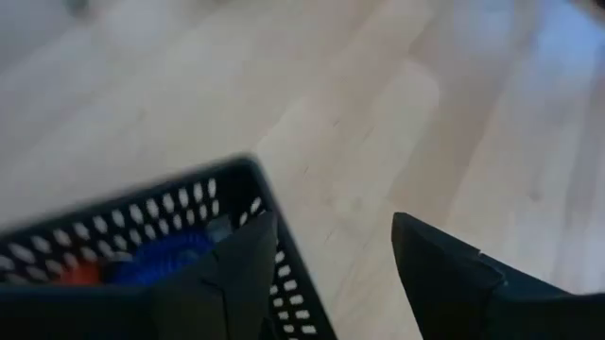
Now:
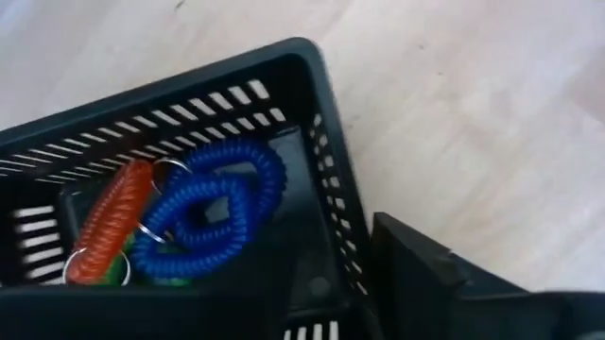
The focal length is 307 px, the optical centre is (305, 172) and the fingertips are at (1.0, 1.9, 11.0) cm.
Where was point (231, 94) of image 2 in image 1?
[192, 190]
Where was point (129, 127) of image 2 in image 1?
[101, 222]
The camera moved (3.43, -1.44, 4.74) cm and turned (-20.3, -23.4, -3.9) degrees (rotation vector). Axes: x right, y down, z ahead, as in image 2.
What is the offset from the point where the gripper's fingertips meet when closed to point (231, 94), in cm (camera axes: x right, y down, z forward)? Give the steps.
In image 1: (192, 190)
Lens distortion: small
Without the rotation = (192, 190) rotated by (20.3, 23.4, 3.9) degrees = (324, 76)
Parallax in x = 324 − 231 = 93 px
Pixels from centre = 324 − 305 = 19 px
Depth = (focal length × move right − pixels from centre × move ahead) / parallax = (307 × 3.43 − 19 × 4.74) / 93 = (1053.01 − 90.06) / 93 = 962.95 / 93 = 10.4 cm
Right of the camera = (x − centre x) × depth / focal length = (231 − 305) × 10.4 / 307 = -2.5 cm
Down from the camera = (y − centre y) × depth / focal length = (94 − 172) × 10.4 / 307 = -2.6 cm
From the fingertips = (right, down, depth) − fingertips = (-2.5, -2.6, 10.4) − (1.0, 1.9, 11.0) = (-3.5, -4.5, -0.6) cm
Between the fingers? no
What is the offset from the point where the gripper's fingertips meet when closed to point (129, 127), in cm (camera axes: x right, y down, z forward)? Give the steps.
In image 1: (101, 222)
Lens distortion: small
Without the rotation = (101, 222) rotated by (20.3, 23.4, 3.9) degrees = (250, 103)
Parallax in x = 250 − 129 = 121 px
Pixels from centre = 250 − 305 = -55 px
Depth = (focal length × move right − pixels from centre × move ahead) / parallax = (307 × 3.43 − (-55) × 4.74) / 121 = (1053.01 − (-260.7)) / 121 = 1313.71 / 121 = 10.9 cm
Right of the camera = (x − centre x) × depth / focal length = (129 − 305) × 10.9 / 307 = -6.2 cm
Down from the camera = (y − centre y) × depth / focal length = (127 − 172) × 10.9 / 307 = -1.6 cm
From the fingertips = (right, down, depth) − fingertips = (-6.2, -1.6, 10.9) − (1.0, 1.9, 11.0) = (-7.2, -3.5, -0.1) cm
Between the fingers? no
